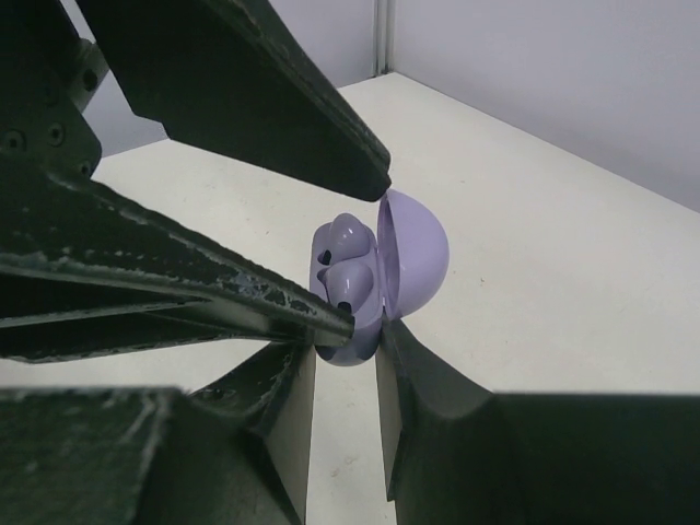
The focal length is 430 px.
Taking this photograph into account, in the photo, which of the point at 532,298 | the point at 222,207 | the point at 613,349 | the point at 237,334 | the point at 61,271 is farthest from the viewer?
the point at 222,207

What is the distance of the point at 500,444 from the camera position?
0.040 meters

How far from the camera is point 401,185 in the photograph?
54.1 centimetres

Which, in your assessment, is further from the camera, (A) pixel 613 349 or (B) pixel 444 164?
(B) pixel 444 164

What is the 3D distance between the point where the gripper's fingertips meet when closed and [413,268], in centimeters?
4.8

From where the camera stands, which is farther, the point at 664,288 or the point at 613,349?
the point at 664,288

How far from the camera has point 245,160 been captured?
123 millimetres

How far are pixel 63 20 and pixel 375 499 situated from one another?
0.290 meters

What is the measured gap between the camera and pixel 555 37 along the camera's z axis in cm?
56.9

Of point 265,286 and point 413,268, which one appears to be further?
point 413,268

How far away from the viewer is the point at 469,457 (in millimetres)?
49

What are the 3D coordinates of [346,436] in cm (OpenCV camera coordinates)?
(-0.4, 12.5, 30.9)

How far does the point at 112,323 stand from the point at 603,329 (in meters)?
0.395

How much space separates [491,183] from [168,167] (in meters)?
0.431

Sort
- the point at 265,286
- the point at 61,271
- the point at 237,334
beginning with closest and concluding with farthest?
the point at 61,271
the point at 265,286
the point at 237,334

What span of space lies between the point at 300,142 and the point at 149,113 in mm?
43

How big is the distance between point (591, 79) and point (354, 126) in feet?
1.927

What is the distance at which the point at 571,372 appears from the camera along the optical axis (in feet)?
1.130

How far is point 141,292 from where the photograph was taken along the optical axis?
8.2 centimetres

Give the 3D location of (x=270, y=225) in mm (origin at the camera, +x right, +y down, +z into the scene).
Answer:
(-92, -45, 486)

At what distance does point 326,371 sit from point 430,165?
339 millimetres

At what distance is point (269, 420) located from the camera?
0.060 m

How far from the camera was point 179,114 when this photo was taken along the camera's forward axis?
0.113 m

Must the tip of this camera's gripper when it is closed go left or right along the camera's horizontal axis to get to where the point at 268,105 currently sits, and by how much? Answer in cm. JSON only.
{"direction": "left", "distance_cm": 1.9}

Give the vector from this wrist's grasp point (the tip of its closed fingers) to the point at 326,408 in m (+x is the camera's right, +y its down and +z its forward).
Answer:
(-0.018, 0.092, 0.176)

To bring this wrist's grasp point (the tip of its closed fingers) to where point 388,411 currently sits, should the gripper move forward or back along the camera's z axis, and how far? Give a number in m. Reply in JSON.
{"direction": "back", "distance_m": 0.044}

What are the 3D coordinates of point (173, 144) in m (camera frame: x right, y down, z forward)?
(-0.263, -0.178, 0.625)
